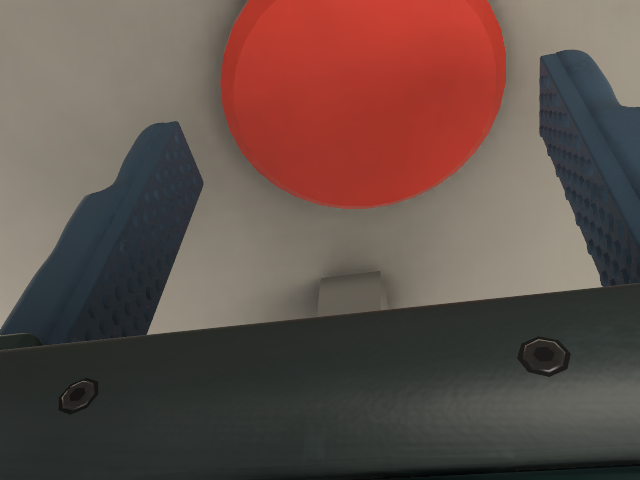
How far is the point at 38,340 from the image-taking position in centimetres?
9.5

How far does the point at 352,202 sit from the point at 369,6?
2.49 inches

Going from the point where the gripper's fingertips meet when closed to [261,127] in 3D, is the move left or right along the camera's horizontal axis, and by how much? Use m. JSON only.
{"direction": "left", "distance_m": 0.026}

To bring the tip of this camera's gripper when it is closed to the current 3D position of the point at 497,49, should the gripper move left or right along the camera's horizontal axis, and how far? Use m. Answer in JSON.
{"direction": "right", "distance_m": 0.041}

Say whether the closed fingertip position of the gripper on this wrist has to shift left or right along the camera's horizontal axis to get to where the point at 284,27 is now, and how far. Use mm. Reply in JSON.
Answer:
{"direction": "left", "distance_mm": 18}

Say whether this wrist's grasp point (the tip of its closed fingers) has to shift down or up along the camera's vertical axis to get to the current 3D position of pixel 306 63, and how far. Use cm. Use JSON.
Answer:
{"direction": "up", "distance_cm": 2.0}

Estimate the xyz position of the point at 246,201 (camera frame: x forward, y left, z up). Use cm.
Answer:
(21.9, 2.7, 1.4)

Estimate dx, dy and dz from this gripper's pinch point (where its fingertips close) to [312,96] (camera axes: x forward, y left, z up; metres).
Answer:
(0.024, 0.011, 0.013)

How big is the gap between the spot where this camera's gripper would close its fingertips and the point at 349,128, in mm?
31

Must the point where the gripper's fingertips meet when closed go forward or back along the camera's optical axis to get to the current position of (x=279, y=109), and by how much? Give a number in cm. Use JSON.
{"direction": "forward", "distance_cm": 2.6}

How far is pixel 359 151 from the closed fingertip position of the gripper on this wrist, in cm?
3.6

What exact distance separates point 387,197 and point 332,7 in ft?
0.211

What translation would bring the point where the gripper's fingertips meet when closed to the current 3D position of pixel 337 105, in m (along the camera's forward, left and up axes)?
(0.026, 0.004, 0.011)

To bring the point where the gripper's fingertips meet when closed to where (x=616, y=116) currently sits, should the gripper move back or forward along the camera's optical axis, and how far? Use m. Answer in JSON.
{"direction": "back", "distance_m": 0.042}

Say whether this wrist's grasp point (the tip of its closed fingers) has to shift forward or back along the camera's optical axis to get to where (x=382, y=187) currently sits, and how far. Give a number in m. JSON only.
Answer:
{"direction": "forward", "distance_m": 0.045}

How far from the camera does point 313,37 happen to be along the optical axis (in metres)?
0.163

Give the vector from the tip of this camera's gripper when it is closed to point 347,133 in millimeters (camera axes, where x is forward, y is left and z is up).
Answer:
(32, 1, 4)

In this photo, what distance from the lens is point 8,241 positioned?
9.43 inches

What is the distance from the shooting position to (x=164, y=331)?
0.882ft

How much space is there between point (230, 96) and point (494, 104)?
7.8 cm
